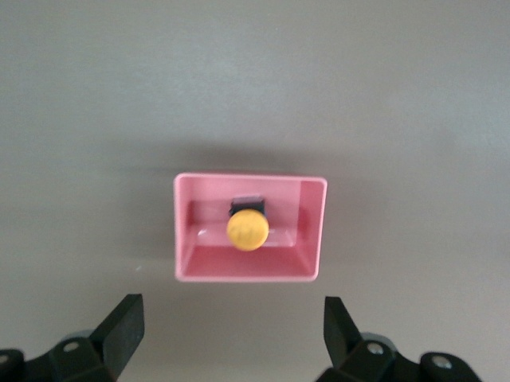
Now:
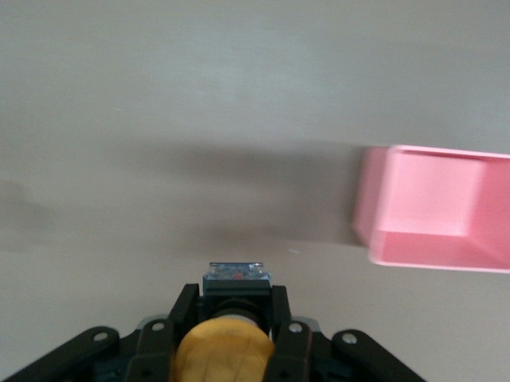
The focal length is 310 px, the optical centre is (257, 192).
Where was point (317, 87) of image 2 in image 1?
[135, 120]
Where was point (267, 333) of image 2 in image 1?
moved
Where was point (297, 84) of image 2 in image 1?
[116, 118]
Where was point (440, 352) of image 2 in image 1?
[293, 352]
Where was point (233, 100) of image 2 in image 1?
[58, 135]
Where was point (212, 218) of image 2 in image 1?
[54, 243]
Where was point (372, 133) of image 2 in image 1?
[194, 158]
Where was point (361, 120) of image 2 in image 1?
[181, 147]
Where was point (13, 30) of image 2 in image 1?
out of view
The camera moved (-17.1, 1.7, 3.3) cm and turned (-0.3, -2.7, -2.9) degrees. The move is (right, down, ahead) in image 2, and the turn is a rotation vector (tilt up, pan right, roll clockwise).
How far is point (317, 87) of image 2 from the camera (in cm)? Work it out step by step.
Match in image 1: (135, 120)
Lens distortion: small
With the camera's turn undone = (135, 120) rotated by (0.3, 2.7, 2.9) degrees = (155, 114)
Parallax in x = 155 - 317 = -162 px
Pixels from centre = 155 - 257 = -102 px
Depth = (focal length × move right - pixels from centre × move ahead) / parallax = (310 × (-17.1) - (-102) × 3.3) / (-162) = (-5301 - (-336.6)) / (-162) = -4964.4 / (-162) = 30.6 cm
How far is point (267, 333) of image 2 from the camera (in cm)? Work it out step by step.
Match in image 1: it moved, so can't triangulate
Depth by eye ≈ 13.5 cm
